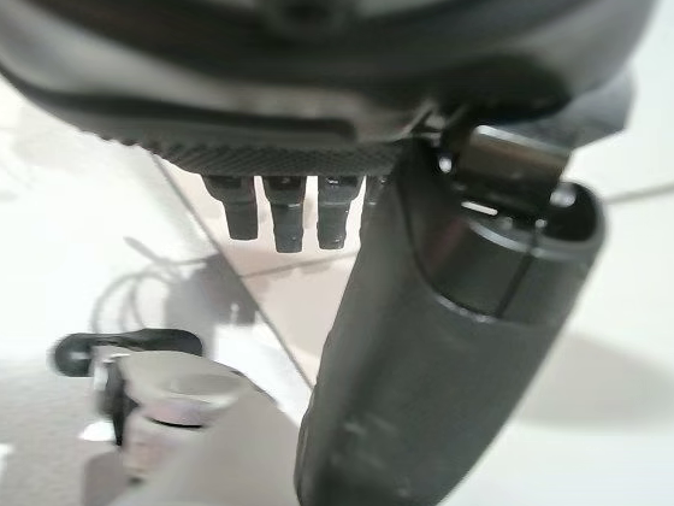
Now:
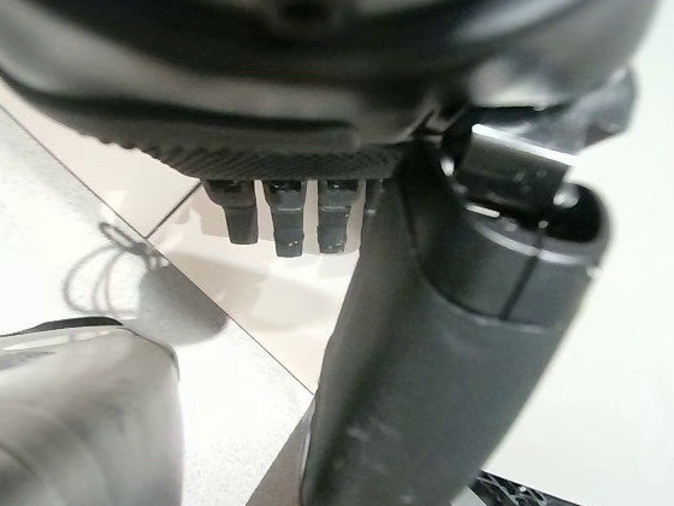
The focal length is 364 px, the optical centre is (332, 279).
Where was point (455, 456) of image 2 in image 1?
on the gripper
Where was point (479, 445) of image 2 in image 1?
on the gripper
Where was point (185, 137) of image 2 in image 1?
on the gripper
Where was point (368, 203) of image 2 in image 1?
on the gripper
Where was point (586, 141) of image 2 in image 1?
on the gripper
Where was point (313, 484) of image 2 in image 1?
on the gripper
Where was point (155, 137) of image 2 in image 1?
on the gripper
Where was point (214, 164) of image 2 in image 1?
on the gripper
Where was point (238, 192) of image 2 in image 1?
on the gripper
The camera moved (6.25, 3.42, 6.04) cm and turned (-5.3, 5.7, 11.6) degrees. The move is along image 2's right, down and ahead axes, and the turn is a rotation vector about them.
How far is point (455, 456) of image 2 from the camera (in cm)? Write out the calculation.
Match in image 1: it moves with the camera, so can't triangulate
Depth ≈ 6.3 cm
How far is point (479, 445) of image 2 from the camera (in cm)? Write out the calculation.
Match in image 1: it moves with the camera, so can't triangulate
Depth ≈ 6.2 cm
